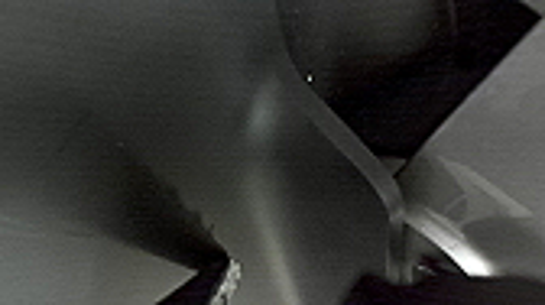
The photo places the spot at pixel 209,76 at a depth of one hundred two millimetres.
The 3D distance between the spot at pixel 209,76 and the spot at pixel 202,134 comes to twenty-one millimetres.
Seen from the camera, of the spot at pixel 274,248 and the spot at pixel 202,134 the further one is the spot at pixel 274,248.
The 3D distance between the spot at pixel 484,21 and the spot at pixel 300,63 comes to one hundred sixty-five millimetres.
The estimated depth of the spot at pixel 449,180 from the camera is one hundred nineteen millimetres.
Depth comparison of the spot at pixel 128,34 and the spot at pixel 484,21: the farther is the spot at pixel 484,21.
